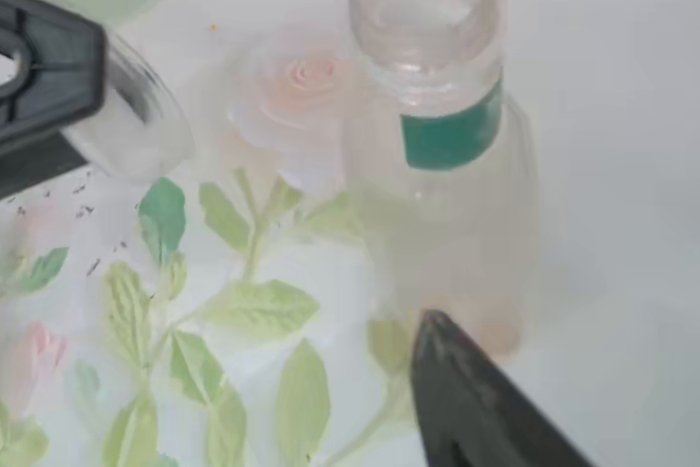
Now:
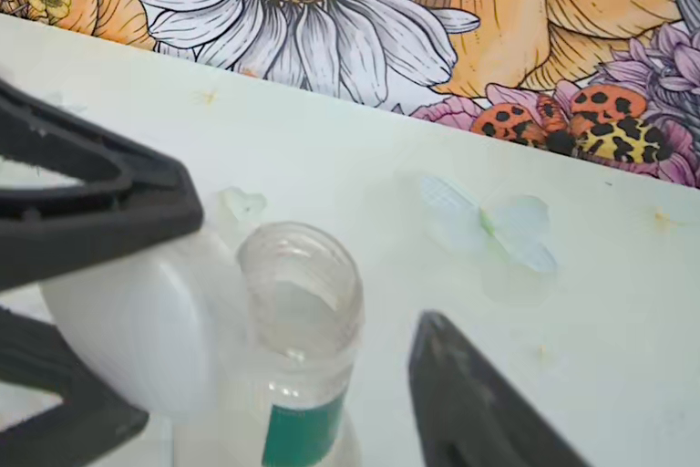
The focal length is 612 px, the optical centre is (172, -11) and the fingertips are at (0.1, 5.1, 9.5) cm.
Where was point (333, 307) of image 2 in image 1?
[453, 18]
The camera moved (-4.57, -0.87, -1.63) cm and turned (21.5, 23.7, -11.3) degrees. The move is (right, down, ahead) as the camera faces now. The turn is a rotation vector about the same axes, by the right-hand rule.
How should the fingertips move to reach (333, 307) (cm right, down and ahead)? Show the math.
Match in image 1: (453, 18)
Lens distortion: small
Without the rotation = (453, 18) rotated by (-21.5, -23.7, 11.3) degrees = (160, 283)
Shift in x = 160 - 333 = -173 px
Pixels from centre = 160 - 172 = -12 px
Depth = (focal length · move right - pixels from centre · move ahead) / shift = (612 · (-4.57) - (-12) · (-1.63)) / (-173) = (-2796.84 - 19.56) / (-173) = -2816.4 / (-173) = 16.3 cm
Right of the camera ≈ 4.3 cm
Down from the camera ≈ 7.9 cm
From the fingertips = (right, down, depth) - fingertips = (4.3, 7.9, 16.3) - (0.1, 5.1, 9.5) = (4.2, 2.8, 6.8) cm
If I closed now, would that point be between the fingertips? no
